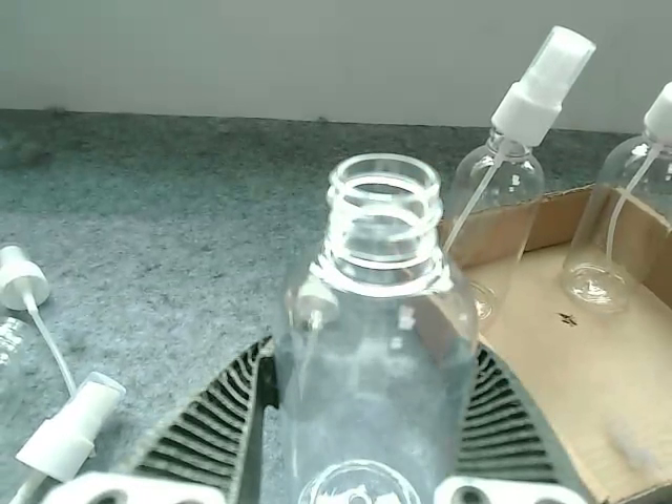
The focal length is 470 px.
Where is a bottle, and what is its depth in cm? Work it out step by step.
Location: (496, 193)
Edges: (465, 157), (543, 185)
Span in the image = √((543 - 465)² + (185 - 157)²) = 83 px
Real span ≈ 3.7 cm
Distance = focal length × real span / span in the image = 470 × 3.7 / 83 = 21.0 cm
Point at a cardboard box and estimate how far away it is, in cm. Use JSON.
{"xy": [595, 372], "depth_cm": 24.5}
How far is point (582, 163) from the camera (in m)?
0.408
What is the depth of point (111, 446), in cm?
20.7
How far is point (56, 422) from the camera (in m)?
0.194
